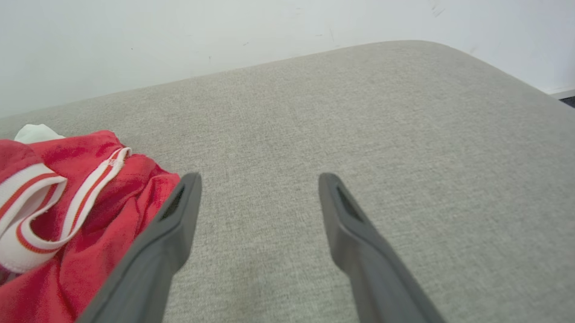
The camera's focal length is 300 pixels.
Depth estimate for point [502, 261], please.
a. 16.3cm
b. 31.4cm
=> a. 16.3cm
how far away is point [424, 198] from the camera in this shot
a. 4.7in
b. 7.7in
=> b. 7.7in
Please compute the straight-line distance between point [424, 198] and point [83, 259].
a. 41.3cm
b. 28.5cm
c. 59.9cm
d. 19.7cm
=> d. 19.7cm
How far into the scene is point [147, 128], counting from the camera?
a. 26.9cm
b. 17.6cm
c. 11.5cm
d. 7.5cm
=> a. 26.9cm
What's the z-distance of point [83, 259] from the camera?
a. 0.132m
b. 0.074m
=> a. 0.132m
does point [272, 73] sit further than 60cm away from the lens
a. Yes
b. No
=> b. No
